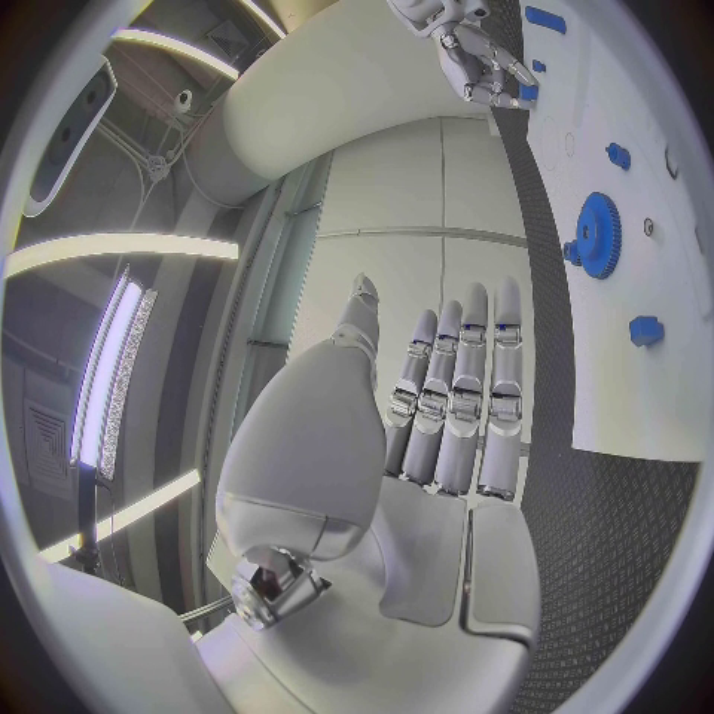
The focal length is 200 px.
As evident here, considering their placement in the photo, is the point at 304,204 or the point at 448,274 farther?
the point at 304,204

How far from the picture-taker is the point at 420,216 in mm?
1080

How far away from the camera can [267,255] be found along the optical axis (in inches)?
67.60

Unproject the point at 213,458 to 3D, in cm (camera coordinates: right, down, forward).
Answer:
(-131.0, 69.6, 146.4)

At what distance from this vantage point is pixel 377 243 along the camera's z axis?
1.187 metres

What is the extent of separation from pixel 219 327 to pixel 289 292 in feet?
2.124

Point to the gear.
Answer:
[598,234]

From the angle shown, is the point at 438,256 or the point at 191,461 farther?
the point at 191,461

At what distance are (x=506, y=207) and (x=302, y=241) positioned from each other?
1569mm

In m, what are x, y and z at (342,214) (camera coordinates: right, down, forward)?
(-0.128, -0.861, 1.343)

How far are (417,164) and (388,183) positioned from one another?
0.238 meters

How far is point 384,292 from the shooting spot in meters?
1.112

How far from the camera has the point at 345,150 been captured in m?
1.464

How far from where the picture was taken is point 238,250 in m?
1.566

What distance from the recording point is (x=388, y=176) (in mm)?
1222

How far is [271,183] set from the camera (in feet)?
5.274

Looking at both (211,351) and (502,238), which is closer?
(502,238)

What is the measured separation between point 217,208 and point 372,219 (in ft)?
5.544
